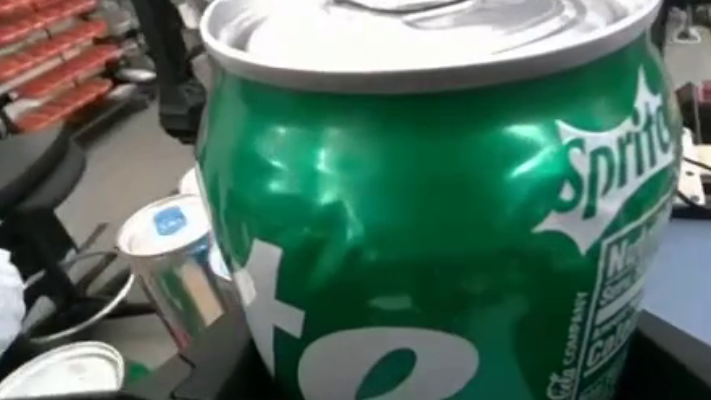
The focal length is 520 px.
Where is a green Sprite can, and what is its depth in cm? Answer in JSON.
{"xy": [440, 149], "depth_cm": 5.6}
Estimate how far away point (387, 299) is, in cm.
6.1
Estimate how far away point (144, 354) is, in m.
1.844
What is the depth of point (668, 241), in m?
0.593
